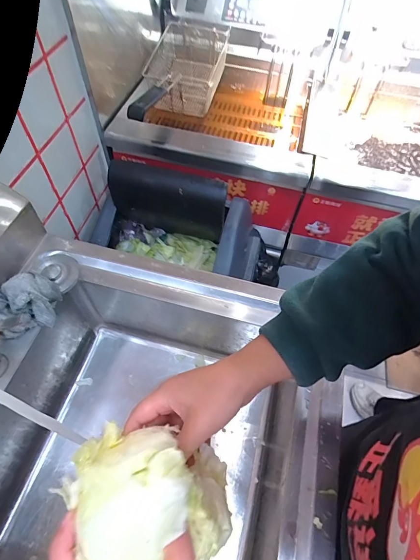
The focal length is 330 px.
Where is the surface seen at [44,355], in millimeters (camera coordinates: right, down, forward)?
(-286, 130, 571)

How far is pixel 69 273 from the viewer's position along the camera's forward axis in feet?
1.870

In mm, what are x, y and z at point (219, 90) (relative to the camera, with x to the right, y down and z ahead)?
(32, -598, 1036)

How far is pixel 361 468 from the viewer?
36.5 centimetres

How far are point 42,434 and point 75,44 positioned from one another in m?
0.744

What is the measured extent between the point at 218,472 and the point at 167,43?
3.614 feet

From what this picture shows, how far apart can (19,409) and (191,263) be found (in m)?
0.568

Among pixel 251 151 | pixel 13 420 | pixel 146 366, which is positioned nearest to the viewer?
pixel 13 420

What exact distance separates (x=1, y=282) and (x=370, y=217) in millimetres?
807

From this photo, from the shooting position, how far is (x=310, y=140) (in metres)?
1.199

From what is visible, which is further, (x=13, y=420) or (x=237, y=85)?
(x=237, y=85)

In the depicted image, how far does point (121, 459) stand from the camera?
0.232 meters

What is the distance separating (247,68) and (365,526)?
1.129 meters

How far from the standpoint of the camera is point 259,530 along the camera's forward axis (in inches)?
21.80

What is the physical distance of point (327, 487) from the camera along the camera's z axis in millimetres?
417

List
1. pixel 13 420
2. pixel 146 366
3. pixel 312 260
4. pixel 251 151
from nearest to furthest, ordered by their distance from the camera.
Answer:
1. pixel 13 420
2. pixel 146 366
3. pixel 251 151
4. pixel 312 260

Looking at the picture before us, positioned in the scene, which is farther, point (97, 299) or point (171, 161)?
point (171, 161)

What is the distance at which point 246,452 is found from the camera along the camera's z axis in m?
0.620

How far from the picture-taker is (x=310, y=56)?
0.949 metres

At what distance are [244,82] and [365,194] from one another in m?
0.573

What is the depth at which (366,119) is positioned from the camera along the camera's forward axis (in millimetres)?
1045

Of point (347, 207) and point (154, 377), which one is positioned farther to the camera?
point (347, 207)

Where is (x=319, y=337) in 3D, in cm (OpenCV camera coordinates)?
(9.4, 5.0, 28.2)
